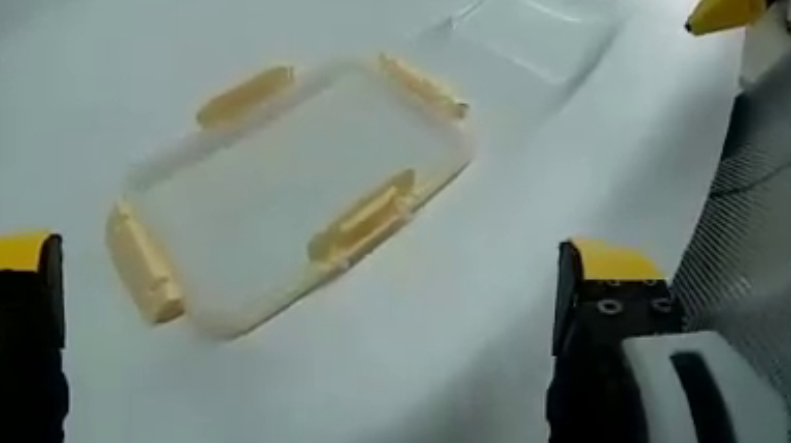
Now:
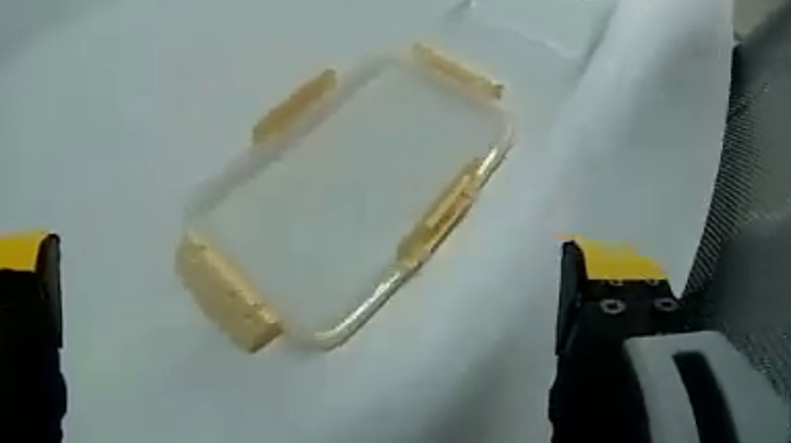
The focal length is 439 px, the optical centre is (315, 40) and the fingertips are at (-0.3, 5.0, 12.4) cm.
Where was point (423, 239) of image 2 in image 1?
[338, 242]
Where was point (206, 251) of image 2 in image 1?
[128, 220]
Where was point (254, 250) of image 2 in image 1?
[184, 230]
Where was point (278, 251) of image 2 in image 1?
[202, 234]
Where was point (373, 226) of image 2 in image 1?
[301, 224]
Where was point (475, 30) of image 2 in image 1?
[455, 49]
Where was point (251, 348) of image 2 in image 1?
[154, 322]
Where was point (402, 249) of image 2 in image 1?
[314, 248]
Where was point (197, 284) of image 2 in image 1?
[118, 253]
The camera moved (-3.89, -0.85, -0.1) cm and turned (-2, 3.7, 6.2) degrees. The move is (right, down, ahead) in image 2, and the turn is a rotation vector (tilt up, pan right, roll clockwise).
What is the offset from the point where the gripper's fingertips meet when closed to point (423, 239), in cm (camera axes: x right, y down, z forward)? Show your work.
Match in image 1: (338, 242)
Lens distortion: too large to triangulate
Depth ≈ 17.2 cm
Right of the camera ≈ 4.7 cm
Down from the camera ≈ 8.6 cm
From the fingertips = (right, down, depth) - fingertips = (4.7, 8.6, 17.2) - (-0.3, 5.0, 12.4) = (5.0, 3.6, 4.8) cm
Is that point where the fingertips would close? no
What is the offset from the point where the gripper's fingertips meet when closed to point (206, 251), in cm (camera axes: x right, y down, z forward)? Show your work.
Match in image 1: (128, 220)
Lens distortion: too large to triangulate
Depth ≈ 18.2 cm
Right of the camera ≈ -5.1 cm
Down from the camera ≈ 9.8 cm
From the fingertips = (right, down, depth) - fingertips = (-5.1, 9.8, 18.2) - (-0.3, 5.0, 12.4) = (-4.8, 4.8, 5.8) cm
Is that point where the fingertips would close? no
